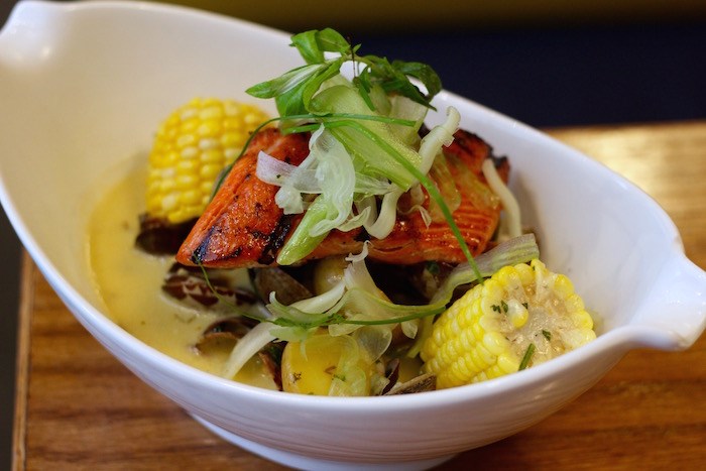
Could you check which is nearer to the camera, the grilled salmon fillet or the spot at pixel (154, 12)? Answer in a sentence.
The grilled salmon fillet sits closer.
Now find how far the green herb sprig located at (327, 69) is from the corn on the cob piece located at (507, 327). In millimeters, please. Tell me briefly.
About 106 mm.
When you look at this picture and think about how far things are from the camera, which would you say is nearer, the green herb sprig or the spot at pixel (554, 233)? Answer in a sentence.
The green herb sprig is closer.
The corn on the cob piece located at (507, 327) and the spot at pixel (118, 23): which one is nearer to the camera? Answer in a sentence.
It's the corn on the cob piece located at (507, 327).
What distance is there between the spot at pixel (154, 12) and the grilled salmon fillet located at (267, 226) (millimeters)? Answer in a sentence.
It comes to 165 mm.
Find the distance between the spot at pixel (118, 23) and the spot at pixel (638, 398). In millimeters, please. Tell me briefly.
Roughly 272 mm.
